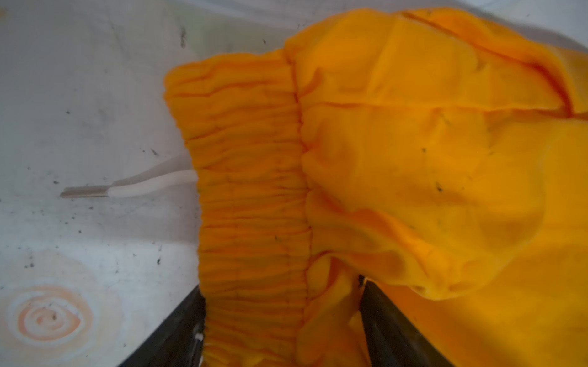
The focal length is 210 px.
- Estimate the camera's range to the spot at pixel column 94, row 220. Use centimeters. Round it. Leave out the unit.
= 10
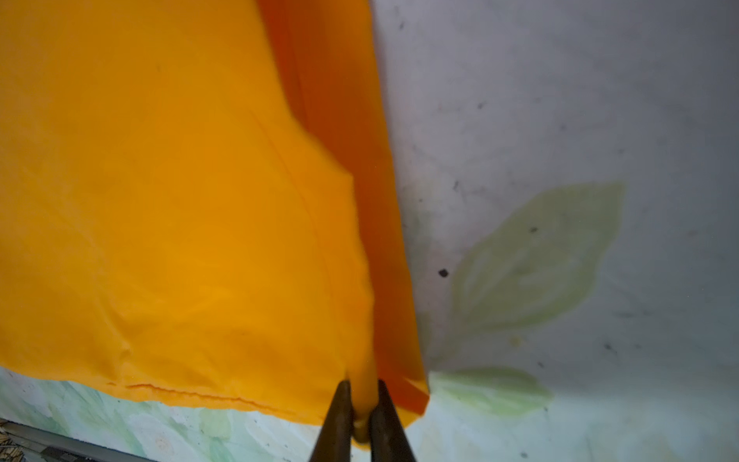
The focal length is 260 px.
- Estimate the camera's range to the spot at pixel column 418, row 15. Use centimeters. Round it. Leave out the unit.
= 7
